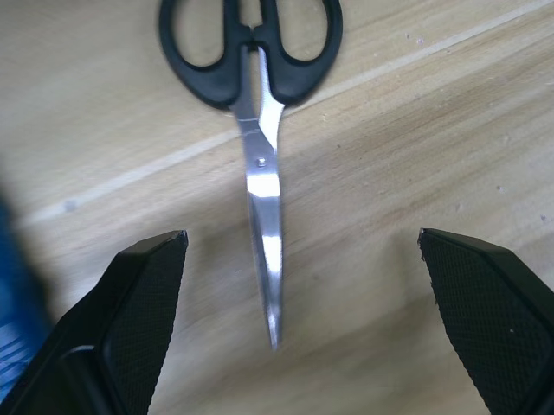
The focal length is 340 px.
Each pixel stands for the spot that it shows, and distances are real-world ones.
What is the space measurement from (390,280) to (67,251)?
4.49 inches

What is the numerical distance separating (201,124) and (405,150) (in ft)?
0.250

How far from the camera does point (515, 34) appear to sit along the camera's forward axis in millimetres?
134

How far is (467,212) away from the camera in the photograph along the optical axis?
12.7 centimetres

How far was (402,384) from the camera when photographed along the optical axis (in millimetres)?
117

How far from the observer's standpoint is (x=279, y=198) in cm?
12.1

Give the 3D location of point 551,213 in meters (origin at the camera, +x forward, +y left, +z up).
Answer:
(0.128, -0.105, -0.002)

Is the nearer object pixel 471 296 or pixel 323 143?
pixel 471 296

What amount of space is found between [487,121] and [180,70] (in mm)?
117

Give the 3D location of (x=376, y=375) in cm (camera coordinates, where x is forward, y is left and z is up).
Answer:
(11.8, -3.5, -5.8)

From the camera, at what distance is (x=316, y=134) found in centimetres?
12.6

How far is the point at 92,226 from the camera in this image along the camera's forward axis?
119 millimetres

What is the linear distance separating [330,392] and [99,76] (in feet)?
0.455

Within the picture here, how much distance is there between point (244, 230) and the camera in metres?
0.121

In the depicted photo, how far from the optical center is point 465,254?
0.266 feet

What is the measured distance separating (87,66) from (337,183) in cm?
9.9

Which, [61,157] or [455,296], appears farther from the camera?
[61,157]

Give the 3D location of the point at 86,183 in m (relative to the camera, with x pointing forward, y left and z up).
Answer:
(0.120, 0.067, 0.009)

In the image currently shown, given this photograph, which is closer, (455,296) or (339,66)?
(455,296)

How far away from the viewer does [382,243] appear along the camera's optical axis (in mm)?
124

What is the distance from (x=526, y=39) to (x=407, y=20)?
4.9 centimetres
